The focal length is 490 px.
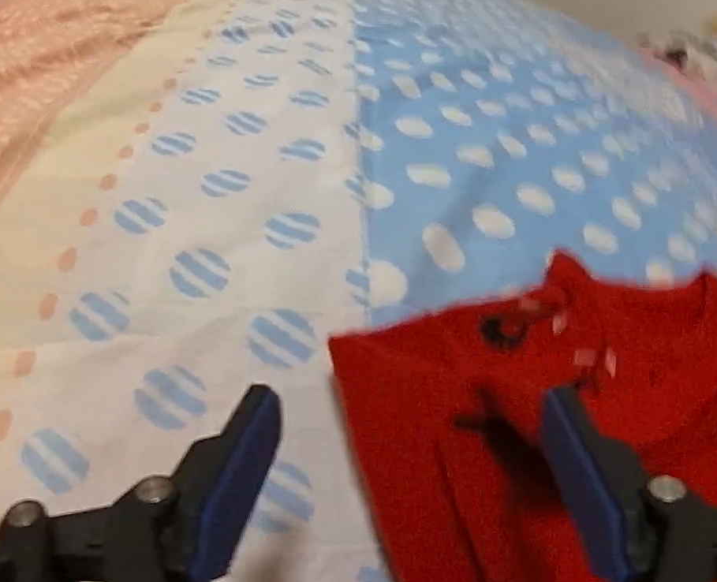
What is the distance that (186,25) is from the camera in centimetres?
43.4

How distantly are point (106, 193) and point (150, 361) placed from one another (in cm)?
11.9

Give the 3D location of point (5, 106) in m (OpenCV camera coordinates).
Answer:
(-0.268, -0.131, 0.270)

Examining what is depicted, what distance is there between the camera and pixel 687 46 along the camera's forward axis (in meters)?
1.017

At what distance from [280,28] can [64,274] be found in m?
0.379

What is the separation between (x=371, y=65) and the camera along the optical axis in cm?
43.7

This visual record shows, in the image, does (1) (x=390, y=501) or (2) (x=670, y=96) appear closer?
(1) (x=390, y=501)

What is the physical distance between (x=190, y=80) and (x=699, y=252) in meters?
0.453

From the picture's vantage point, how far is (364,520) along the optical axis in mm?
166

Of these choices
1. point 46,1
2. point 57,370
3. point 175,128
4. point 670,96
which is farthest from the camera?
point 670,96

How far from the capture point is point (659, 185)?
405 mm

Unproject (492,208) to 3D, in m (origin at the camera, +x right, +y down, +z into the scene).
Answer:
(0.090, -0.055, 0.313)

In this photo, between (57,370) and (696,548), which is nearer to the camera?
(696,548)

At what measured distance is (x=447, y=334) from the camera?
0.723 ft

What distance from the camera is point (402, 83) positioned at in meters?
0.423

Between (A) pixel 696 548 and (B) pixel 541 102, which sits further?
(B) pixel 541 102

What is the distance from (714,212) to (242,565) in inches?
20.54

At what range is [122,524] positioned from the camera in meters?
0.066

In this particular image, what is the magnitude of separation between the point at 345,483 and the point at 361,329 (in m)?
0.073

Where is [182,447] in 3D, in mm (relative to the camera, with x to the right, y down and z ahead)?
(-68, 60, 170)

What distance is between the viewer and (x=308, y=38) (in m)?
0.460

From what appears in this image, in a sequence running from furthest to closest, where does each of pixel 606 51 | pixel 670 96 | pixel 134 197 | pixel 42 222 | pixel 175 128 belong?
1. pixel 606 51
2. pixel 670 96
3. pixel 175 128
4. pixel 134 197
5. pixel 42 222

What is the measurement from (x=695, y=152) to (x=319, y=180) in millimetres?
548
